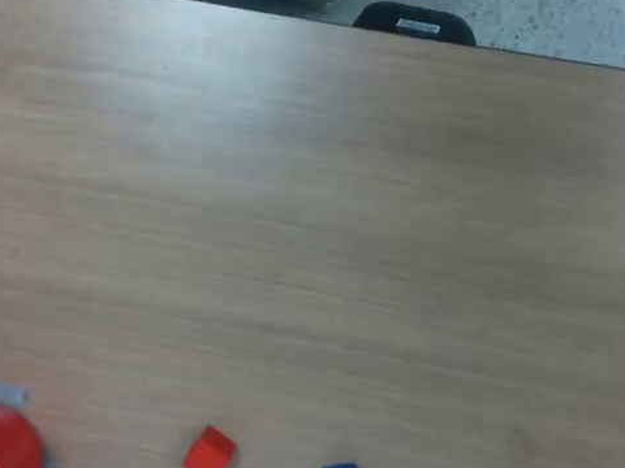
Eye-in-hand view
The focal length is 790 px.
Prompt: How far from the camera would you say point [479, 423] is? Reply in plain English.
Response: The estimated depth of point [479, 423] from the camera is 569 millimeters.

Prompt: Find the distance between point [455, 207] and point [111, 161]. Reply in plain English.
Response: The 3D distance between point [455, 207] and point [111, 161] comes to 240 millimeters.

Prompt: Depth reading at point [205, 430]? Reply in plain English.
Response: From where the picture was taken, point [205, 430] is about 578 millimeters away.

